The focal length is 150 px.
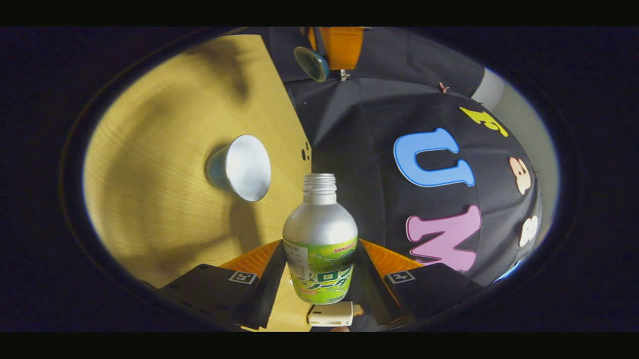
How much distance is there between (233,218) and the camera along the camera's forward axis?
169 mm

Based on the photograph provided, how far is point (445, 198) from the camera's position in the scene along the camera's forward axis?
40.3cm

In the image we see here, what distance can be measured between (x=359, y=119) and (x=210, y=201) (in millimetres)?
694

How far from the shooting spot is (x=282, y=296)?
0.767 feet

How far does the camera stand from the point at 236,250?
158mm

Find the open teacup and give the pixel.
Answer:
(242,167)

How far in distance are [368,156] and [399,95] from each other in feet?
1.280

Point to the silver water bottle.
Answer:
(319,234)

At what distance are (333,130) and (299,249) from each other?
0.716 meters

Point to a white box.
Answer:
(329, 315)

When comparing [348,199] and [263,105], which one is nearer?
[263,105]

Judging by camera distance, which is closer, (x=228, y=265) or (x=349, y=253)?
(x=228, y=265)

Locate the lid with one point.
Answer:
[310,62]

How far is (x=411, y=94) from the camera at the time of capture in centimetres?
44.0

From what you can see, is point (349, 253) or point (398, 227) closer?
point (349, 253)

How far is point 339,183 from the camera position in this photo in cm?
61.3

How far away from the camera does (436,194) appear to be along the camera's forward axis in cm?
42.5

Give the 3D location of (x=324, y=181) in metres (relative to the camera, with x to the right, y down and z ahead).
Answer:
(0.004, -0.009, 0.122)

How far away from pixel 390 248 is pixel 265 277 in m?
0.489

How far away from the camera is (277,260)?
0.368 feet

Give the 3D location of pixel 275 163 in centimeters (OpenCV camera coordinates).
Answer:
(-9.7, -7.0, 31.8)
